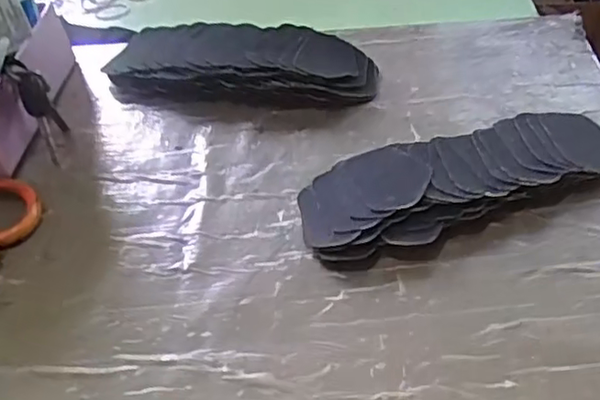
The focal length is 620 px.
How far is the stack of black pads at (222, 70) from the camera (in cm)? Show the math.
Edge pixels: (101, 69), (377, 87)
Actual size ≈ 23.7 cm
Size in the image = √((377 − 101)² + (87 − 69)²) = 277 px
Depth = focal length × actual size / size in the image = 620 × 23.7 / 277 = 53.0 cm
